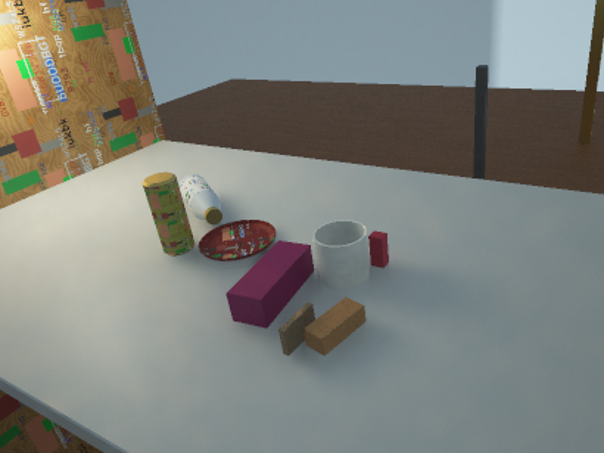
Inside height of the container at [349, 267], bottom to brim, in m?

about 0.07 metres

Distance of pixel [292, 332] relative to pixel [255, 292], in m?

about 0.08 metres

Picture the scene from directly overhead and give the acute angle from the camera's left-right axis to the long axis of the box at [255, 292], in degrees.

about 62°

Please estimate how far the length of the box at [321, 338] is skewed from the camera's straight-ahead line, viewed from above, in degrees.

about 51°

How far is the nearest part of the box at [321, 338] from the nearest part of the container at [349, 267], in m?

about 0.05 metres

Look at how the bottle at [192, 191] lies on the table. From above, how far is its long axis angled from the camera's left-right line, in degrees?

about 66°

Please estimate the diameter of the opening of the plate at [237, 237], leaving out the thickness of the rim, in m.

about 0.13 metres

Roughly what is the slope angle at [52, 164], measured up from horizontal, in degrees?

about 90°

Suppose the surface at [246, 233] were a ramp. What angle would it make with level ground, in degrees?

about 1°

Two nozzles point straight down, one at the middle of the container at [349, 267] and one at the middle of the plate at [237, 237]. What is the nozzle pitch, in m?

about 0.22 metres

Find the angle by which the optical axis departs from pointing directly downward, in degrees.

about 62°

